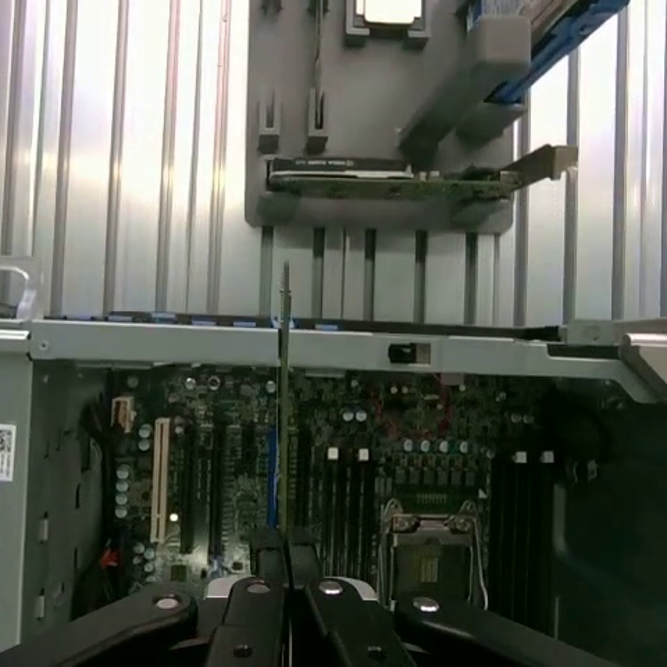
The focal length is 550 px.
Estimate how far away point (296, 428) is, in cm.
39.9
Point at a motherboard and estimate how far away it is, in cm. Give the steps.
Position in the image: (392, 452)
Opposite edges: (106, 483), (491, 487)
Span in the image = sqrt((491 - 106)^2 + (487 - 483)^2) = 385 px
Real span: about 28.1 cm
Distance = focal length * real span / span in the image = 550 * 28.1 / 385 = 40.1 cm
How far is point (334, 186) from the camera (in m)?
0.359
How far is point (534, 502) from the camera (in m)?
0.400
